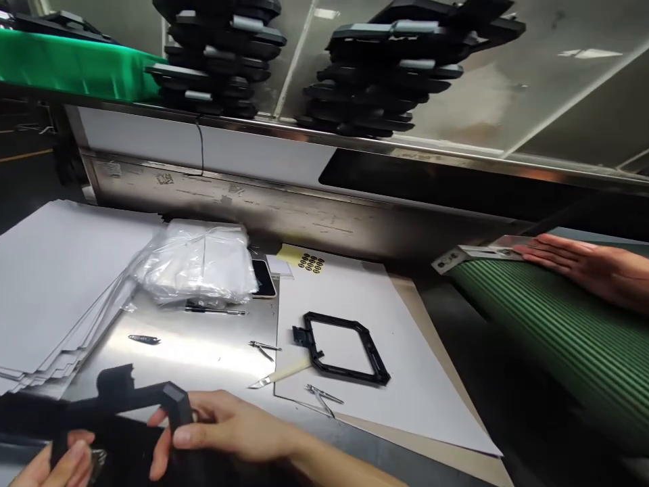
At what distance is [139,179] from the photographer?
1.459ft

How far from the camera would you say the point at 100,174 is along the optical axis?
0.404m

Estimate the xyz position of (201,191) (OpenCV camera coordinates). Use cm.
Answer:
(-30.9, -19.5, 51.6)

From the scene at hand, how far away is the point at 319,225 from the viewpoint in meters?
0.675

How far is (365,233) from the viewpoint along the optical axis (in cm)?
74.1

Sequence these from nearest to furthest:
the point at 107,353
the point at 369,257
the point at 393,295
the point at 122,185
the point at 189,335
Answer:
the point at 107,353 < the point at 189,335 < the point at 122,185 < the point at 393,295 < the point at 369,257

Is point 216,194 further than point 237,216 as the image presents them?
No

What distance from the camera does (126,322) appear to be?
30.1 centimetres

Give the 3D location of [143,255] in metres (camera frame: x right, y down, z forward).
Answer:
(-0.402, 0.043, 0.394)

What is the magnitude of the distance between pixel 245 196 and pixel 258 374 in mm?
515

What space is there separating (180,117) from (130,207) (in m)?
0.460

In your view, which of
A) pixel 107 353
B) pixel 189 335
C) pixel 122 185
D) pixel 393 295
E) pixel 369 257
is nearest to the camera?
pixel 107 353

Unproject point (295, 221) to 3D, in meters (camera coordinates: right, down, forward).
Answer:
(-0.072, -0.084, 0.647)

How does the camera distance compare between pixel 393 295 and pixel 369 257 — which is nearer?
pixel 393 295

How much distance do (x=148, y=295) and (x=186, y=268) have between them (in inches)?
4.47

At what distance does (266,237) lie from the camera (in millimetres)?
684

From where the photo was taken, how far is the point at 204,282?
0.387 m

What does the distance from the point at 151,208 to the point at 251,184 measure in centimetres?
34.1

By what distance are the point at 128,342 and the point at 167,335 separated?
0.069m

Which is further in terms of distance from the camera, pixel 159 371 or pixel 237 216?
pixel 237 216

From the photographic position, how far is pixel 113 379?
5.67 inches

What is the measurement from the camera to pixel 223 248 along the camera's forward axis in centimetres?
47.5

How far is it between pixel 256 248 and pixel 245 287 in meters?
0.235
